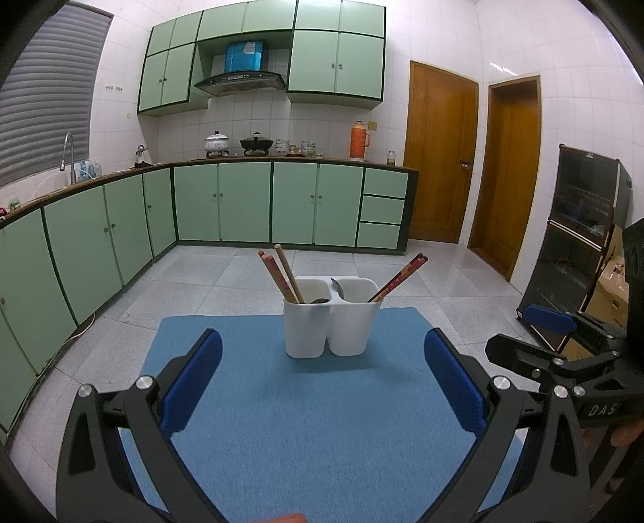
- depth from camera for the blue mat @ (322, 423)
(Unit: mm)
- around 287 millimetres
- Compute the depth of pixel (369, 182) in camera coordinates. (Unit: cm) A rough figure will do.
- around 190 centimetres
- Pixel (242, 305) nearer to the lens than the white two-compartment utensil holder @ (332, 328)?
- nope
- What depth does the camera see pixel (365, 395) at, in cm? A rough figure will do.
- around 33 centimetres
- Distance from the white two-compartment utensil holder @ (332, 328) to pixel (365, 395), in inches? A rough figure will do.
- around 5 inches
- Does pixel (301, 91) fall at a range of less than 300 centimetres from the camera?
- yep
